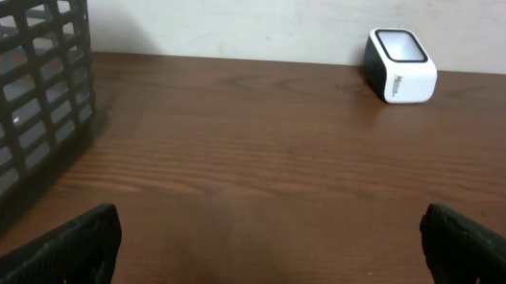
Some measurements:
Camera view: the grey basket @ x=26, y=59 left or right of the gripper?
left
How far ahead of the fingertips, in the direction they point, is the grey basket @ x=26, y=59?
roughly 7 inches
